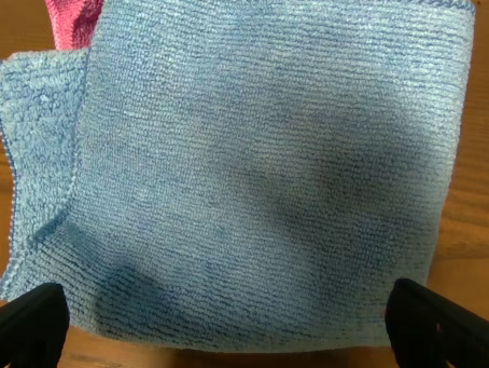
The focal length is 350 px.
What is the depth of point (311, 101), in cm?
11.7
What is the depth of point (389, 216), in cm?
12.0
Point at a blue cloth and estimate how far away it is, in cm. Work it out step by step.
Location: (231, 142)
Endpoints: (9, 156), (450, 178)
Apparent size = sqrt((450 - 9)**2 + (178 - 156)**2) = 442 px
Actual size ~ 16.5 cm
Distance from the camera = focal length * actual size / apparent size = 350 * 16.5 / 442 = 13.1 cm
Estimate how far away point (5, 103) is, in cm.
13.7
